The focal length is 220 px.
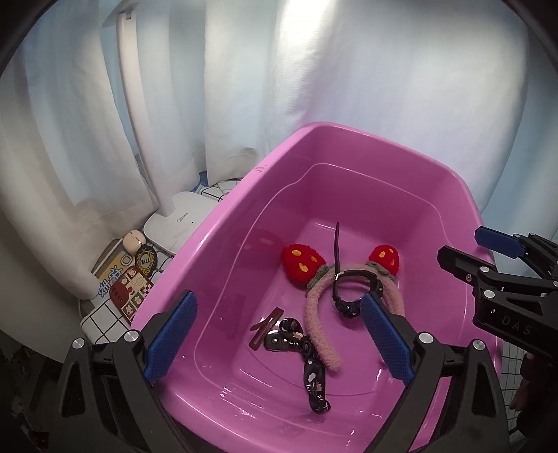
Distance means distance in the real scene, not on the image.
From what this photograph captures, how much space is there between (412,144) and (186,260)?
0.34m

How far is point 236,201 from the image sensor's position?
0.16 metres

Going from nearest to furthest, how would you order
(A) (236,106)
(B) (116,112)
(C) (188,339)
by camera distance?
(C) (188,339)
(B) (116,112)
(A) (236,106)

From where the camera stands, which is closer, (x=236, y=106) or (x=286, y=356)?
(x=286, y=356)

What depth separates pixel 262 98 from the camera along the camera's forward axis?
322 millimetres

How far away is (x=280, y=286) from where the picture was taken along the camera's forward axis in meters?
0.31

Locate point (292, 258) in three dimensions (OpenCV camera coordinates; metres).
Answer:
(0.019, 0.037, 0.307)

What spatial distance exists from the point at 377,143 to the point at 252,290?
0.864 feet

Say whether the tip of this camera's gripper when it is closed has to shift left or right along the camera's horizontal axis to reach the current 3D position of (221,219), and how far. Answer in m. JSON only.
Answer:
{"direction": "left", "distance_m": 0.040}

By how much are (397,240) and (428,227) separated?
0.234ft

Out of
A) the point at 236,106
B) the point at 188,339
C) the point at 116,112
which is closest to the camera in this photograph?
the point at 188,339

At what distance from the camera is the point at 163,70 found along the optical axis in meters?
0.23

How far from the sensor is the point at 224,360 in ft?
0.69

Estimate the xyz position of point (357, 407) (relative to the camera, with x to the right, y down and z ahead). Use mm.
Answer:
(103, 231, 198)

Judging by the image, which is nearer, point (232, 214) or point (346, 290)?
point (232, 214)

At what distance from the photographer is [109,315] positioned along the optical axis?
0.25 m

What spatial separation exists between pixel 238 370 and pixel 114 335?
0.21 meters

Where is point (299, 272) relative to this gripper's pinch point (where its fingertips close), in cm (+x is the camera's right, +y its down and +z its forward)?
(2.9, 2.1, 16.8)

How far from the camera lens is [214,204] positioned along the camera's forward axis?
0.41m

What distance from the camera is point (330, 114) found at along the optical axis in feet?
0.92

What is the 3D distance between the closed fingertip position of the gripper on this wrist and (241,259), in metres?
0.07

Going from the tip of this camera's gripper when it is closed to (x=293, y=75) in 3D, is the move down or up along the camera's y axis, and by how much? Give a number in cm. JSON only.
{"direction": "up", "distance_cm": 21.6}

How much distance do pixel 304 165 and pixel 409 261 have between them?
241mm

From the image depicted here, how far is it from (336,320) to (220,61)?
1.423 feet

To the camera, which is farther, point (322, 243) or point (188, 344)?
point (322, 243)

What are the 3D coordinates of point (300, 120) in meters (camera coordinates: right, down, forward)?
(0.027, -0.145, 0.247)

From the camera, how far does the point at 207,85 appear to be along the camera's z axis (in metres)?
0.27
